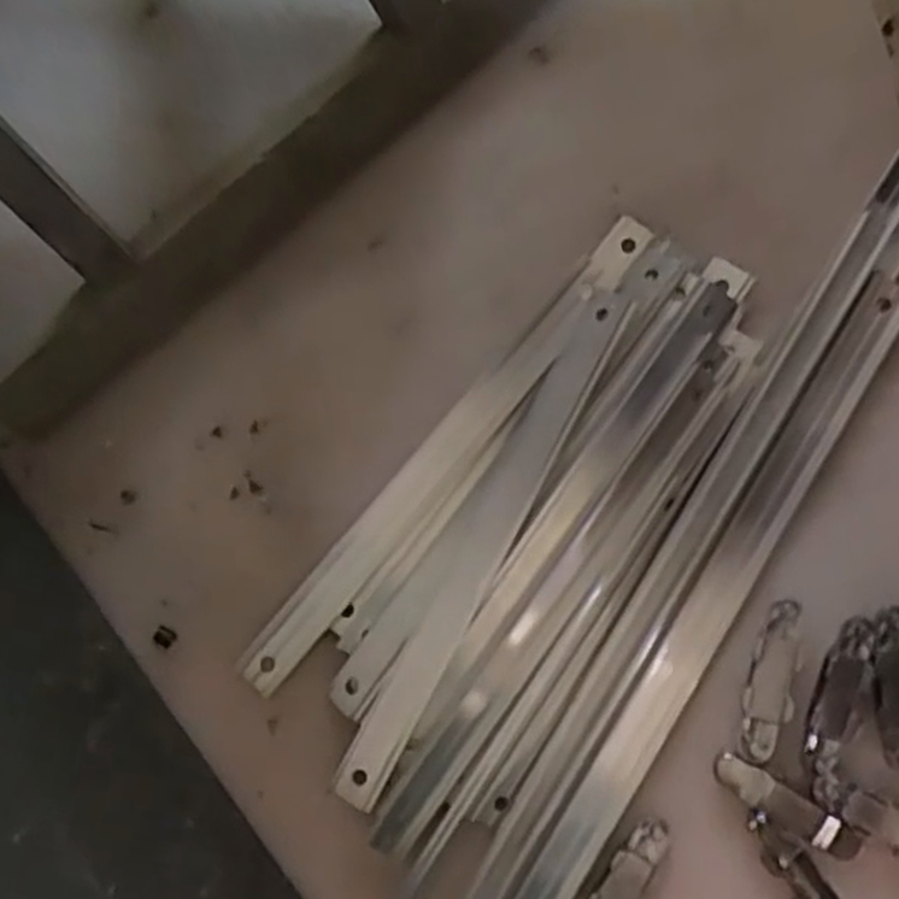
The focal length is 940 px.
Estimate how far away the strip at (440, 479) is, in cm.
38.1
